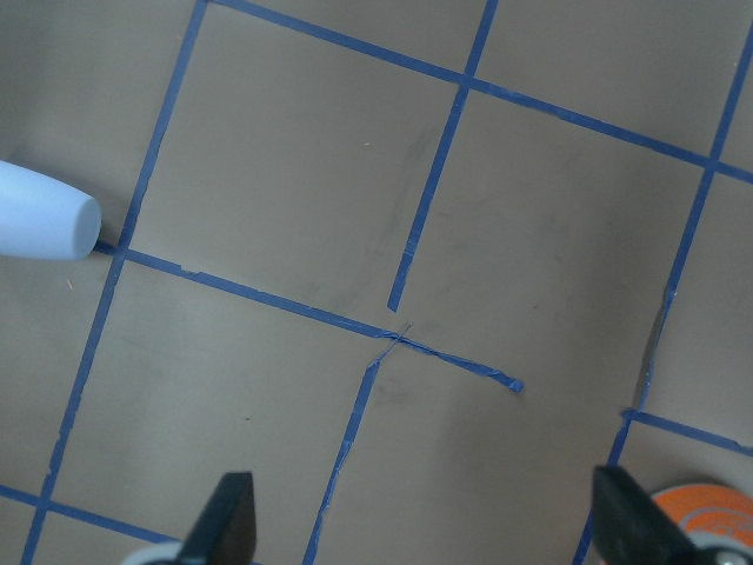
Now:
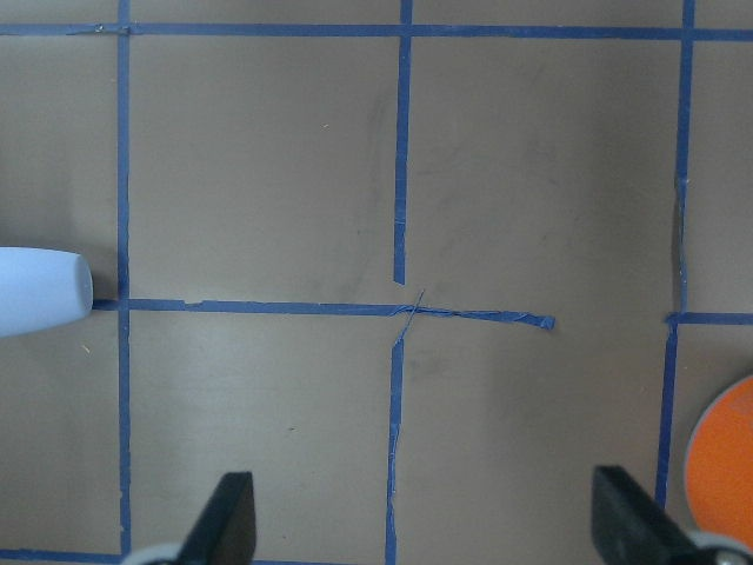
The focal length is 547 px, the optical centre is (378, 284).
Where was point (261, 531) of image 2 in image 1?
[188, 510]
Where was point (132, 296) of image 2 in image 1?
[132, 247]
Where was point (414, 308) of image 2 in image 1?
[398, 338]
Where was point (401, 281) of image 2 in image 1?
[394, 309]
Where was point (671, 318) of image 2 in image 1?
[627, 413]
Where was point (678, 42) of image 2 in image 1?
[701, 169]
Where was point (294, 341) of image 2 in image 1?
[276, 336]
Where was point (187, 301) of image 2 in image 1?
[184, 268]
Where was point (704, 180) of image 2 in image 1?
[689, 298]
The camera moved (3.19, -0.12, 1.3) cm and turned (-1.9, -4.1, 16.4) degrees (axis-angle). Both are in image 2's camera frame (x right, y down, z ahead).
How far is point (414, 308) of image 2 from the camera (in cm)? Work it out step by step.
Match in image 1: (398, 338)
Lens distortion: small
With the camera's turn undone = (398, 338) rotated by (1.9, 4.1, -16.4) degrees = (449, 307)
Disparity in x = 449 − 414 = 35 px
Pixels from centre = 449 − 378 = 71 px
Depth = (focal length × move right − pixels from centre × move ahead) / disparity = (547 × 3.19 − 71 × 1.3) / 35 = (1744.93 − 92.3) / 35 = 1652.63 / 35 = 47.2 cm
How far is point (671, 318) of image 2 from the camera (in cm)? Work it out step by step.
Match in image 1: (627, 413)
Lens distortion: small
With the camera's turn undone = (627, 413) rotated by (1.9, 4.1, -16.4) degrees = (699, 315)
Disparity in x = 699 − 671 = 28 px
Pixels from centre = 699 − 378 = 321 px
Depth = (focal length × move right − pixels from centre × move ahead) / disparity = (547 × 3.19 − 321 × 1.3) / 28 = (1744.93 − 417.3) / 28 = 1327.63 / 28 = 47.4 cm
